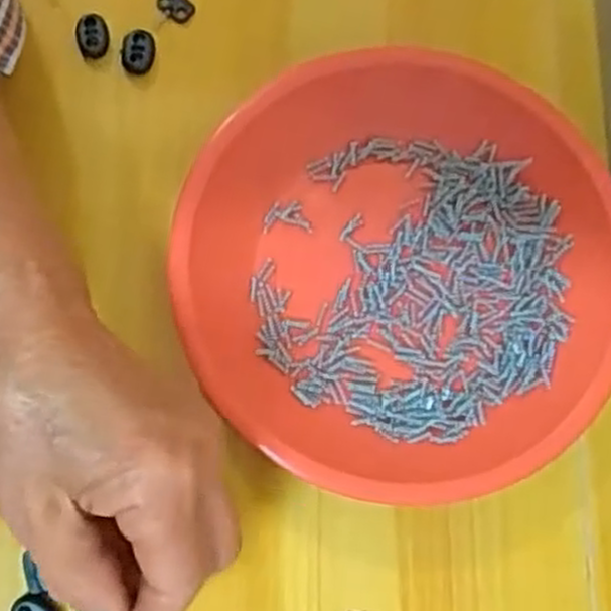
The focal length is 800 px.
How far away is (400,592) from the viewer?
340 mm

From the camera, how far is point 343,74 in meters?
0.363

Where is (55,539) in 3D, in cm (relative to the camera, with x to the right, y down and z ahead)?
(-8.1, 7.6, 25.7)

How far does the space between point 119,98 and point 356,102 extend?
111 millimetres

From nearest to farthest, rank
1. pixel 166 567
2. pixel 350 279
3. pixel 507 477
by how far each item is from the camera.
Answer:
pixel 166 567 → pixel 507 477 → pixel 350 279

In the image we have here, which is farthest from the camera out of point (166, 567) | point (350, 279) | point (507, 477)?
point (350, 279)

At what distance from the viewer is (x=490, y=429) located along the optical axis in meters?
0.346

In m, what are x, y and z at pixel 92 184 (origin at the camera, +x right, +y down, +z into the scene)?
(-0.100, -0.056, 0.371)

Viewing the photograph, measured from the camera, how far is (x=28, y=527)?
25.4cm

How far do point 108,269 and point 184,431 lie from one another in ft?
0.409

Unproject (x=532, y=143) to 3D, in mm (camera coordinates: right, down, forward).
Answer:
(102, -73, 366)

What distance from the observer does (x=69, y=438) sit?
24.7cm

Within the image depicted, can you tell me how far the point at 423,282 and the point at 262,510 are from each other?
0.403ft

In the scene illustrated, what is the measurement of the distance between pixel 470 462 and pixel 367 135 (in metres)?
0.154

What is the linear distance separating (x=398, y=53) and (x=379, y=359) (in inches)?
5.38

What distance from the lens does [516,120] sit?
366 mm

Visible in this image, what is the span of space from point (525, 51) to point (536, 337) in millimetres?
149

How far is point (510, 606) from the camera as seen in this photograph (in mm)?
339

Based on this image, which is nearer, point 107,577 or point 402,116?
point 107,577

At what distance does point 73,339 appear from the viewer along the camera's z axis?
26.4 centimetres

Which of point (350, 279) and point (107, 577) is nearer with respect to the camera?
point (107, 577)

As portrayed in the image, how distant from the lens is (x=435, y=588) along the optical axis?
0.340m

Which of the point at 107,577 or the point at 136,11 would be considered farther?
the point at 136,11
